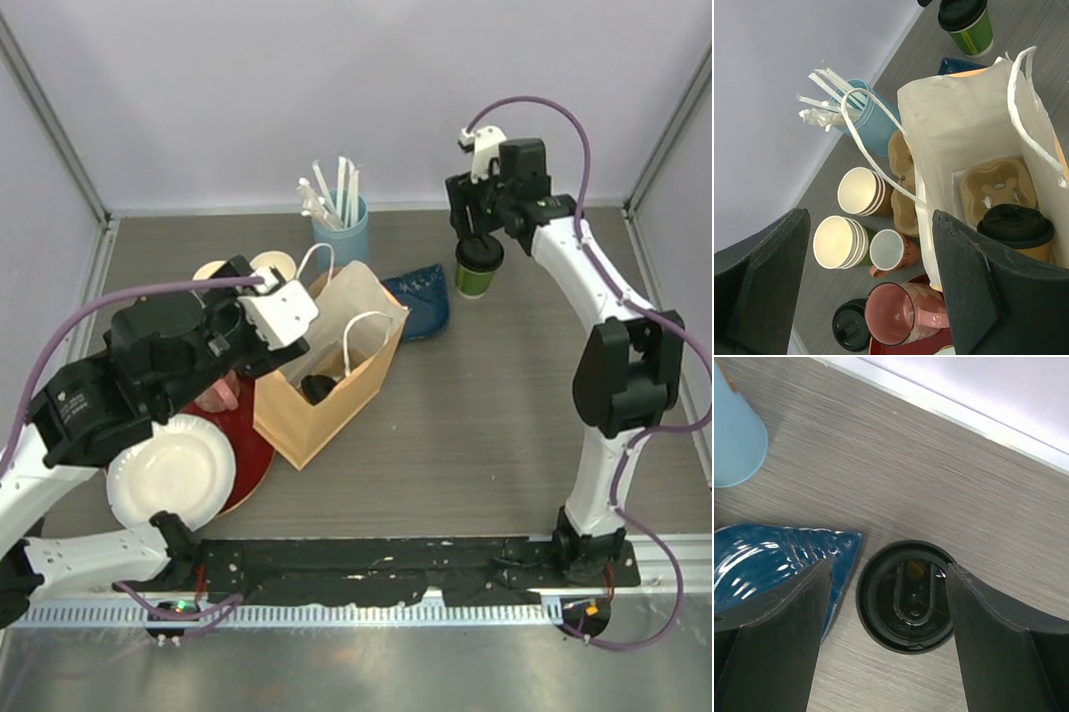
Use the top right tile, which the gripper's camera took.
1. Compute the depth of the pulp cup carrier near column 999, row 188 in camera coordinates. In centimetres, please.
It's 49.2 centimetres away.
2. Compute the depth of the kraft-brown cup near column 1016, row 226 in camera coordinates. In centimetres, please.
It's 35.4 centimetres away.
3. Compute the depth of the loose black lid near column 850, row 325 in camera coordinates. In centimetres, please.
It's 53.1 centimetres away.
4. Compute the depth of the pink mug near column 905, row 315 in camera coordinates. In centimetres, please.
It's 51.7 centimetres away.
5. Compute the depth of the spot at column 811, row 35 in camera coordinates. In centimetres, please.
It's 63.1 centimetres away.
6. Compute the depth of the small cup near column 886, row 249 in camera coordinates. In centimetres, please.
It's 50.3 centimetres away.
